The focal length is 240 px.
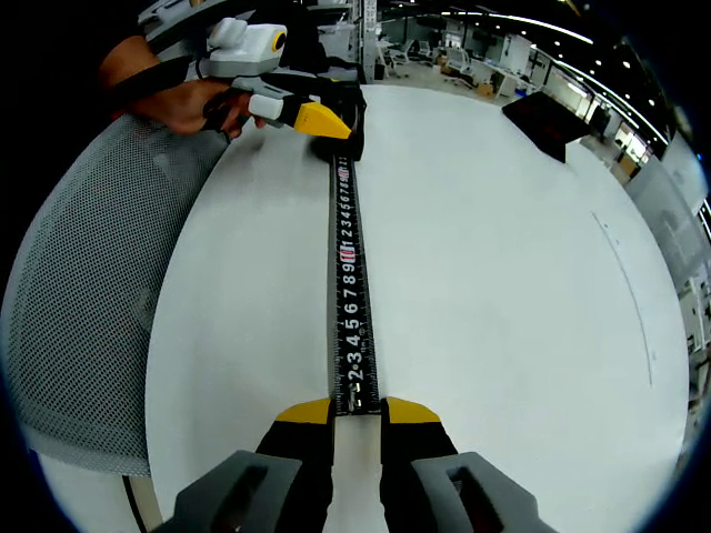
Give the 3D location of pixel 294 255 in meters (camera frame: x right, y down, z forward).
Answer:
(-0.048, -0.020, 0.171)

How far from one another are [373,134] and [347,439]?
0.319 meters

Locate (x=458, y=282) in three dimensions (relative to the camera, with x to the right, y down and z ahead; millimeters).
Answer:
(73, 0, 161)

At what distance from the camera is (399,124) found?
0.914 ft

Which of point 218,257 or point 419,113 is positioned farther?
point 419,113

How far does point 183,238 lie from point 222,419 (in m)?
0.173

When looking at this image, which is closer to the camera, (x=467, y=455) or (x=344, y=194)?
(x=467, y=455)

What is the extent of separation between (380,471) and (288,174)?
0.266 m

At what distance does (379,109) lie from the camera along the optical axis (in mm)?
309

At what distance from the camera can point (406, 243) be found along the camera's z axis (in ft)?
0.581

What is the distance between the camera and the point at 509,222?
192 millimetres

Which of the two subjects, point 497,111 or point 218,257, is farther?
point 497,111

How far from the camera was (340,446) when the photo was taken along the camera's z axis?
111 millimetres

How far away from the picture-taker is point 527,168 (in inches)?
9.79

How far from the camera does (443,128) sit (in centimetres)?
28.2

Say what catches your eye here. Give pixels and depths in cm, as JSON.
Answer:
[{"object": "blade", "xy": [351, 278], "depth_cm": 14.9}]

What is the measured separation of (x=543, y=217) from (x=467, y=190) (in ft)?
0.339

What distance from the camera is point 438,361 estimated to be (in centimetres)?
13.6
